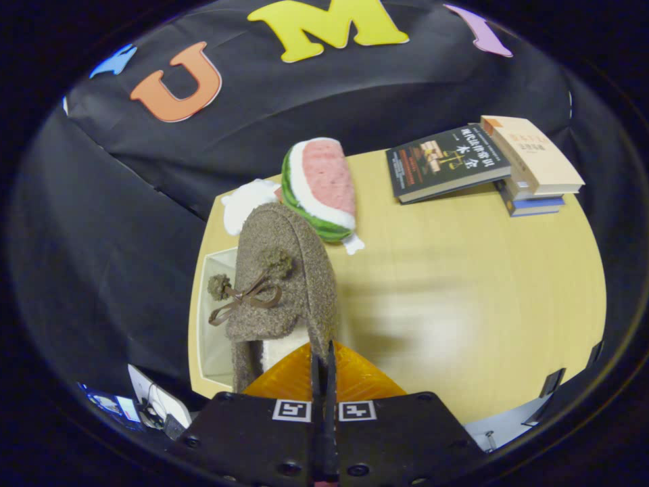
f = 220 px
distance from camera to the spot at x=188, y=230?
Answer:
0.918 m
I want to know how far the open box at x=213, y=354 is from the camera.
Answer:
0.313 m
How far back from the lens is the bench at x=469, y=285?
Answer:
0.330 m
